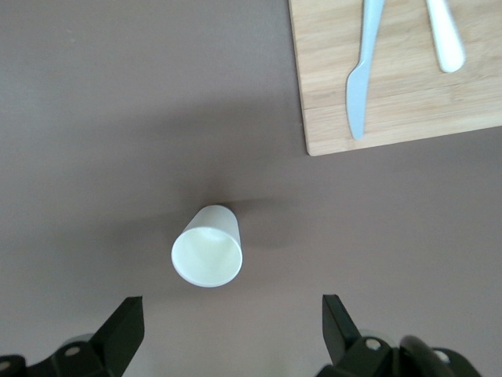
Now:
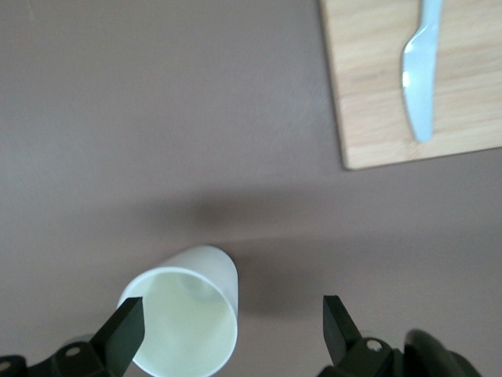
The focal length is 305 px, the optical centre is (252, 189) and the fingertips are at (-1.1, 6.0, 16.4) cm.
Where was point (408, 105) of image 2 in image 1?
[349, 115]
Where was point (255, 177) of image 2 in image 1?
[247, 160]
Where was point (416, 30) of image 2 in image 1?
[357, 64]
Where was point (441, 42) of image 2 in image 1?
[372, 73]
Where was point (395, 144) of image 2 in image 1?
[340, 140]
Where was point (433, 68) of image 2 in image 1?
[366, 90]
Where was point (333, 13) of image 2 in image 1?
[301, 50]
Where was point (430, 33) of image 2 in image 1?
[365, 66]
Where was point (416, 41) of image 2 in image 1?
[356, 72]
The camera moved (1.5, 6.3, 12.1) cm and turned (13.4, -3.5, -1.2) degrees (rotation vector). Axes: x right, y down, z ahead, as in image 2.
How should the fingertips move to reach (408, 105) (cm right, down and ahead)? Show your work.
In image 1: (349, 115)
Lens distortion: small
Without the rotation = (349, 115) rotated by (-13.4, 3.5, 1.2) degrees = (368, 189)
Disparity in y = 189 - 105 = 84 px
Pixels from centre = 189 - 189 = 0 px
Depth = (focal length * move down - pixels from centre * move ahead) / disparity = (305 * 6.3 - 0 * 12.1) / 84 = (1921.5 - 0) / 84 = 1921.5 / 84 = 22.9 cm
Right of the camera = (x - centre x) * depth / focal length = (408 - 252) * 22.9 / 305 = 11.7 cm
Down from the camera = (y - centre y) * depth / focal length = (105 - 189) * 22.9 / 305 = -6.3 cm
Offset = (right, down, depth) - fingertips = (11.7, -6.3, 22.9) - (-1.1, 6.0, 16.4) = (12.8, -12.3, 6.5) cm
Between the fingers? no
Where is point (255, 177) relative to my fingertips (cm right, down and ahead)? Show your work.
In image 1: (247, 160)
Lens distortion: small
Without the rotation = (247, 160) rotated by (-13.4, 3.5, 1.2) degrees = (266, 232)
Disparity in y = 232 - 177 = 55 px
Pixels from centre = 232 - 189 = 43 px
Depth = (focal length * move down - pixels from centre * move ahead) / disparity = (305 * 6.3 - 43 * 12.1) / 55 = (1921.5 - 520.3) / 55 = 1401.2 / 55 = 25.5 cm
Right of the camera = (x - centre x) * depth / focal length = (255 - 252) * 25.5 / 305 = 0.3 cm
Down from the camera = (y - centre y) * depth / focal length = (177 - 189) * 25.5 / 305 = -1.0 cm
Offset = (right, down, depth) - fingertips = (0.3, -1.0, 25.5) - (-1.1, 6.0, 16.4) = (1.4, -7.0, 9.1) cm
Between the fingers? no
